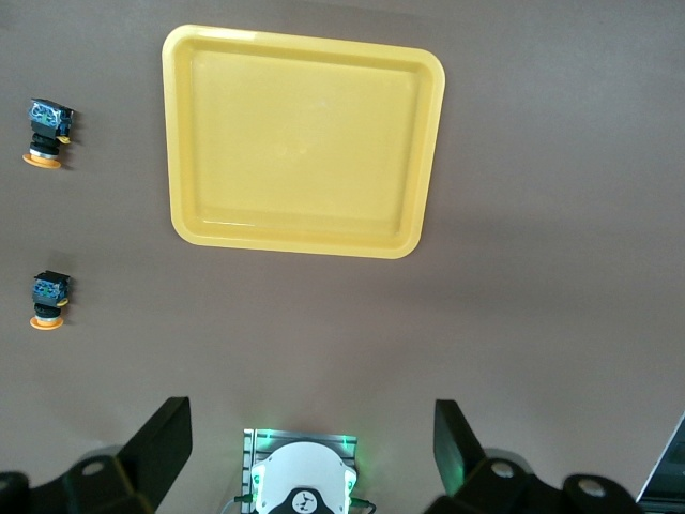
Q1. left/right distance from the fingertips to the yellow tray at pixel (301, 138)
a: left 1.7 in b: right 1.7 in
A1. a

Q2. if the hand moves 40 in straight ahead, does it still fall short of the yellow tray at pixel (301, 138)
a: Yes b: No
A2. b

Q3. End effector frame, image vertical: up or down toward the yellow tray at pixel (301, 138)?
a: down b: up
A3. b

